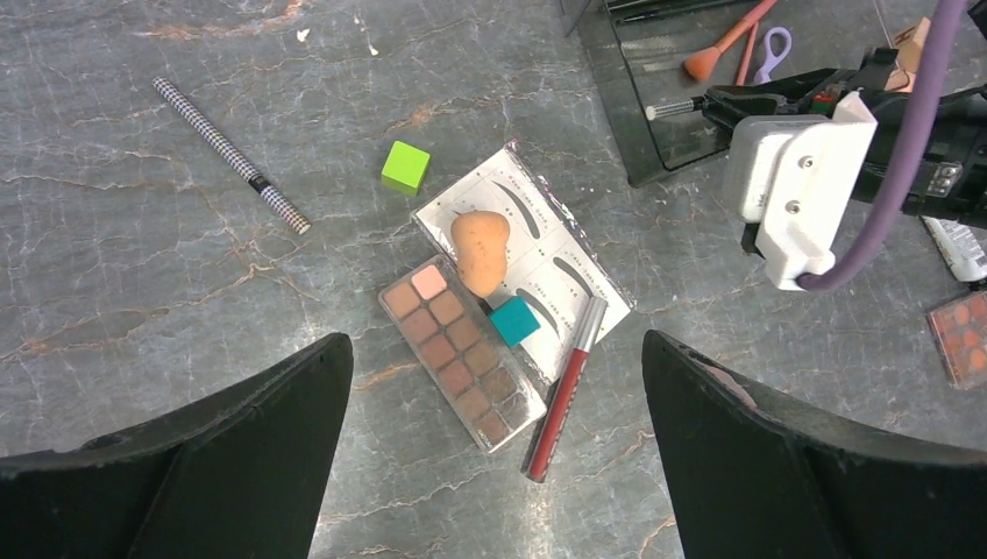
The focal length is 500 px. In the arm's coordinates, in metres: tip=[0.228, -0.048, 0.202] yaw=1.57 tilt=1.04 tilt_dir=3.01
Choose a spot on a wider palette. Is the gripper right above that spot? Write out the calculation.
Wider palette: at (430, 303)
Going straight down, the gripper lands at: (437, 349)
Offset right in the picture ≈ -0.005 m
Offset up in the picture ≈ 0.031 m
Picture right, in the arm's axes = (cos(yaw), sin(yaw)) = (cos(1.57), sin(1.57)) = (0.001, 1.000)
Picture up, in the arm's axes = (-sin(yaw), cos(yaw)) = (-1.000, 0.001)
Move = offset right · picture right + offset up · picture up = -0.005 · (0.001, 1.000) + 0.031 · (-1.000, 0.001) = (-0.031, -0.005) m
Target = tip + move = (0.228, -0.048) + (-0.031, -0.005) = (0.197, -0.053) m
Length of the move = √((-0.031)² + (-0.005)²) = 0.031 m
Lined up (within 0.02 m)? 0.031 ≥ 0.02, so no
